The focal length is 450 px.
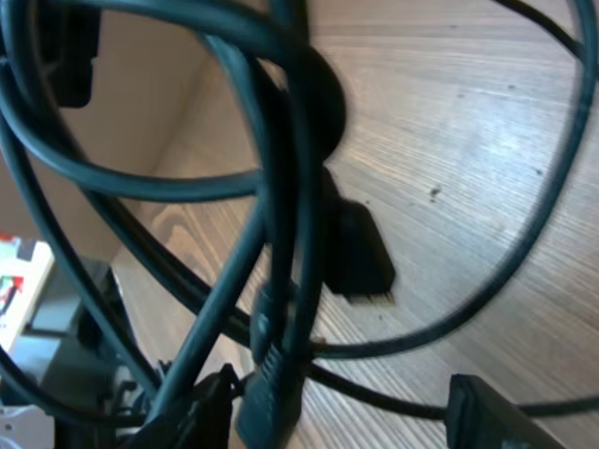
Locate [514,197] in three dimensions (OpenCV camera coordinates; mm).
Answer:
(154, -19, 309)

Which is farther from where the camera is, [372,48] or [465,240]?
[372,48]

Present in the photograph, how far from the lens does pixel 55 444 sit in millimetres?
414

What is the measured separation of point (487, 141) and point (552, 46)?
0.271ft

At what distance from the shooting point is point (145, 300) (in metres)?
0.764

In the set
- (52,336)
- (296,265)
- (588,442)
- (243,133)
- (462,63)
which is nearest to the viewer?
(296,265)

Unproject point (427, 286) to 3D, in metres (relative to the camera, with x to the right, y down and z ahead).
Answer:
(0.101, 0.049, 0.345)

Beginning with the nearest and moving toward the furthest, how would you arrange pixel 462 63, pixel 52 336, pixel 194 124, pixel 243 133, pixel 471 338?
pixel 471 338, pixel 462 63, pixel 243 133, pixel 194 124, pixel 52 336

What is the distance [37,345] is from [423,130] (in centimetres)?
240.2

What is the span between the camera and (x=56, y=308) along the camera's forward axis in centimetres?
228.3

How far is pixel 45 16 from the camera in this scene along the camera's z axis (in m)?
0.106

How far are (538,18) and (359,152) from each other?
0.194 m

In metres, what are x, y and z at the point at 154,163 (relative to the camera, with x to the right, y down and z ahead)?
(-0.281, -0.118, 0.919)

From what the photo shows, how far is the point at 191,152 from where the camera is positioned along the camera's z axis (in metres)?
0.805

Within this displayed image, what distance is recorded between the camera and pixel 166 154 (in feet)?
2.940

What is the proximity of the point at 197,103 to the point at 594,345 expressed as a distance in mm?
760

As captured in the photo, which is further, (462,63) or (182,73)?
(182,73)

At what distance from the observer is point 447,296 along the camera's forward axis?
0.329 metres

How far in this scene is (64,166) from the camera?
99 millimetres

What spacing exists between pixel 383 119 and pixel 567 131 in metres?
0.185

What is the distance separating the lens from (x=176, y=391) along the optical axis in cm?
10.7

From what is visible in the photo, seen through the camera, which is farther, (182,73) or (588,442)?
(182,73)

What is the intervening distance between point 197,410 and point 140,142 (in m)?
0.883
